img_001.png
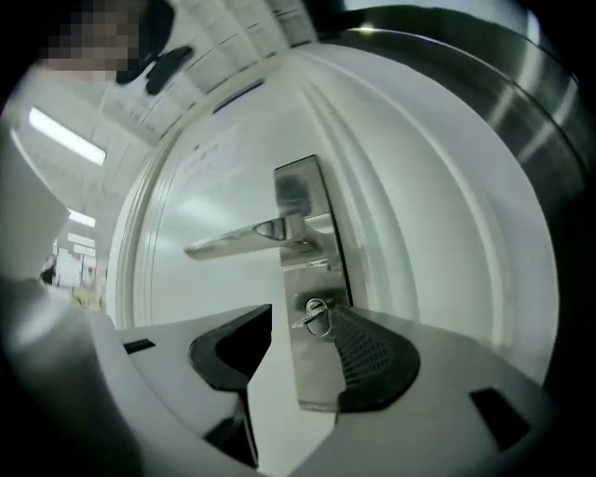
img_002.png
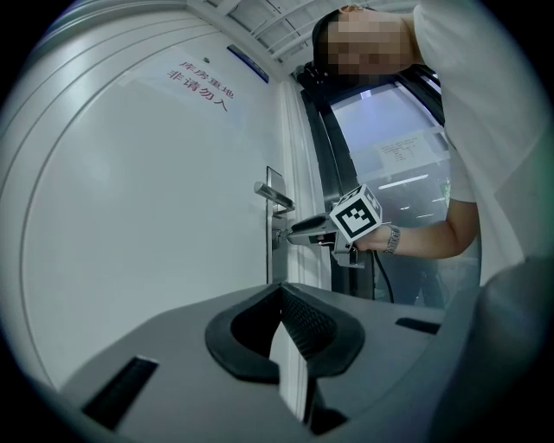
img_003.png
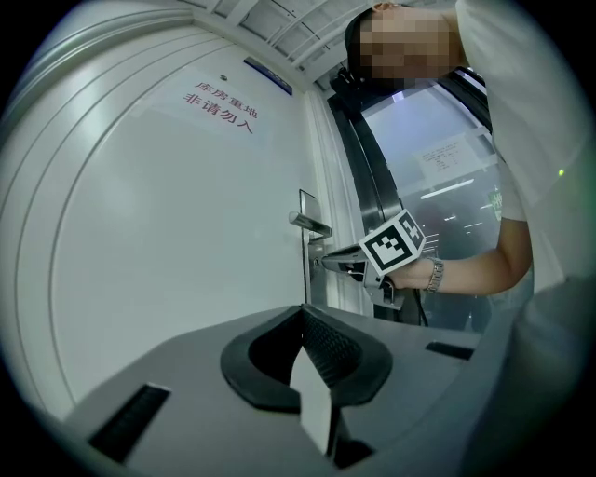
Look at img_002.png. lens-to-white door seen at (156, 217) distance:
146 millimeters.
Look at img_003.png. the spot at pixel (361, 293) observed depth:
387 millimeters.
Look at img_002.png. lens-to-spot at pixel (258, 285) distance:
266 millimeters.
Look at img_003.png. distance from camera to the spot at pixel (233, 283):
202 millimeters.
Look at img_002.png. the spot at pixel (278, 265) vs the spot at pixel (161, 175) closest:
The spot at pixel (161, 175).
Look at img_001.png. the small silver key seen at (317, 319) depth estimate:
127 millimeters.
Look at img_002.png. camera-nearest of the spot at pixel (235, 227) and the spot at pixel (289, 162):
The spot at pixel (235, 227).
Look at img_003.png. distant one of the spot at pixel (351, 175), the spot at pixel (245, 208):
The spot at pixel (351, 175).
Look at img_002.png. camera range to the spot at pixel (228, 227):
239 millimeters.
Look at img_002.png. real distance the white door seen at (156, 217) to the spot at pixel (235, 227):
138 millimeters.
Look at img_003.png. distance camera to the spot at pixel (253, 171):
276 millimeters.
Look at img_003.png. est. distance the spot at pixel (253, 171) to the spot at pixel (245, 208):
91 millimeters.
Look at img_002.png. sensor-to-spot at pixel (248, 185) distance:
299 millimeters.
